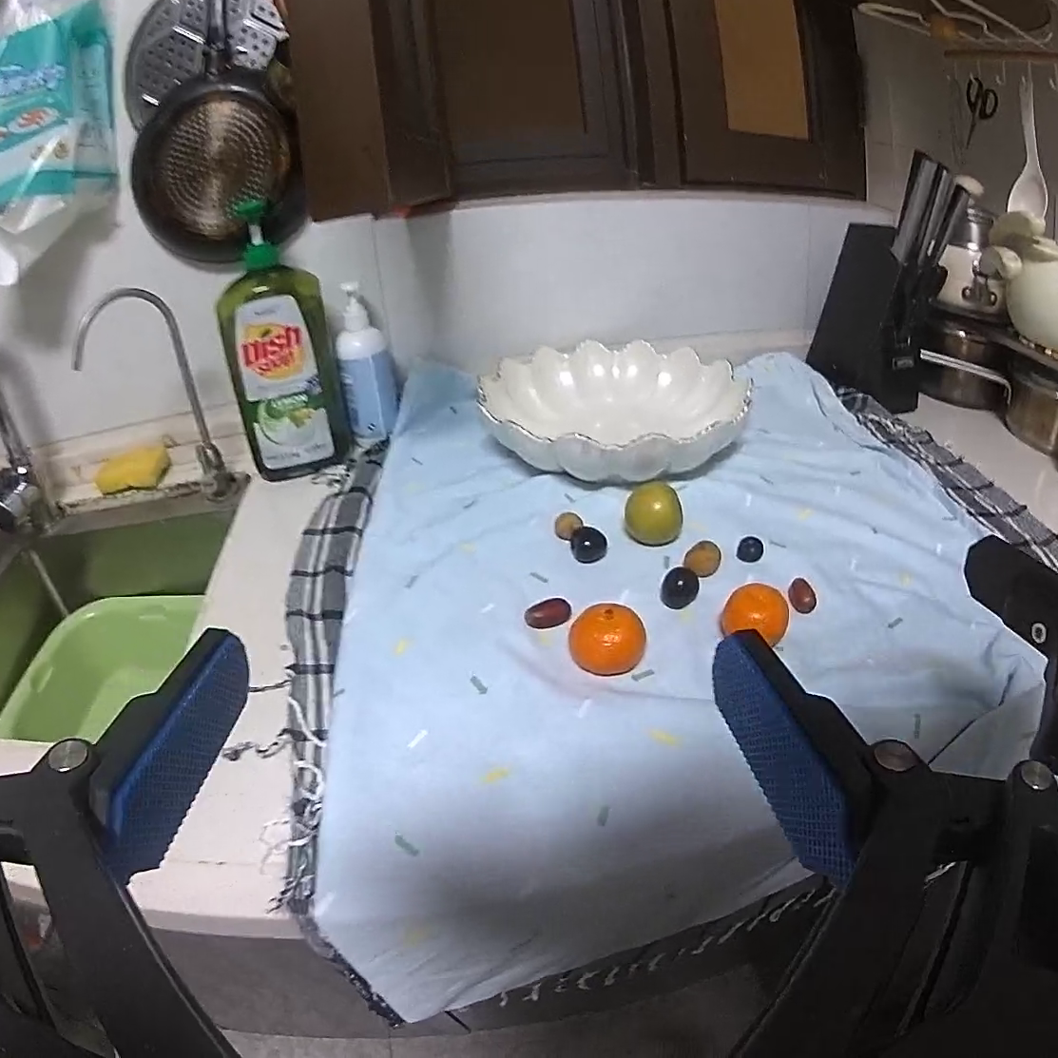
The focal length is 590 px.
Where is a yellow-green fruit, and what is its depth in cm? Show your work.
Location: (653, 510)
Endpoints: (653, 483), (653, 546)
Size in the image = 546 - 483 = 63 px
Actual size: about 4.8 cm
Depth = focal length * actual size / size in the image = 590 * 4.8 / 63 = 45.0 cm
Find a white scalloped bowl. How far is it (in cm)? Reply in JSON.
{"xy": [594, 412], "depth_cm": 66.8}
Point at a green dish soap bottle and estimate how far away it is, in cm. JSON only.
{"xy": [273, 321], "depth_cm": 53.7}
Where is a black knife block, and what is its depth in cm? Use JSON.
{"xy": [864, 343], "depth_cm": 60.1}
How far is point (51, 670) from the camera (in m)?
0.538
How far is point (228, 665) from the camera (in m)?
0.100
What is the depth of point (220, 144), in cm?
50.4
